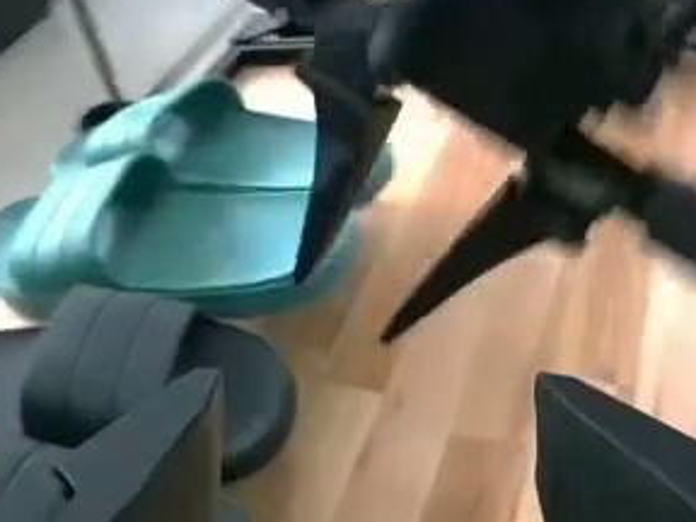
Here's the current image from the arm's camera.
Please identify which of pixel 544,218 and pixel 170,465 is nearest the camera.
Pixel 170,465

closer to camera: pixel 221,18 or pixel 228,90?
Pixel 228,90

Say the depth of pixel 530,308. I need it in cm.
49.4 cm

Quick check: how far is pixel 228,90 from pixel 252,37, in cm?
28.0 cm

